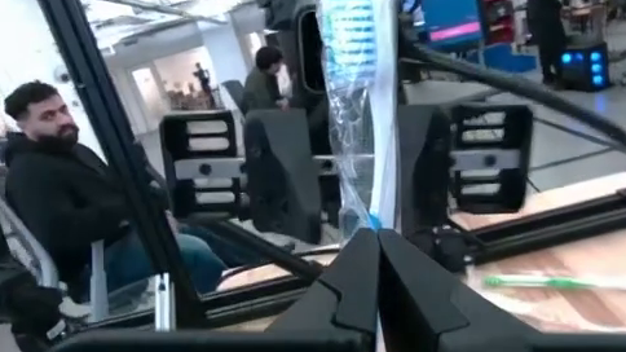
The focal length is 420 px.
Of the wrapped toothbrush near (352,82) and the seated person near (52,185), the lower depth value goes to the wrapped toothbrush.
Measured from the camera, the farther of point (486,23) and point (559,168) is point (559,168).
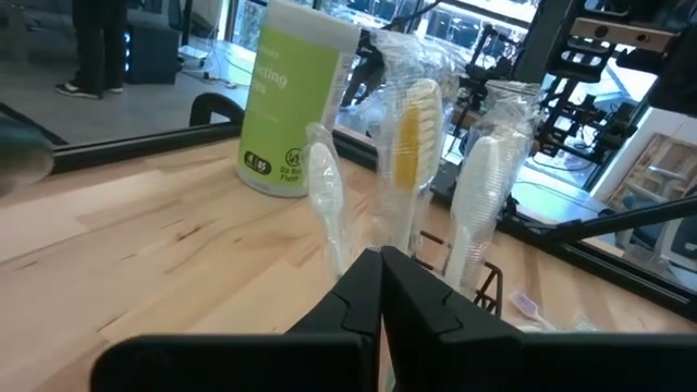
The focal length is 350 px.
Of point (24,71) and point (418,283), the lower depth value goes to point (418,283).
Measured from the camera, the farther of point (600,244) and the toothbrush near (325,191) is point (600,244).
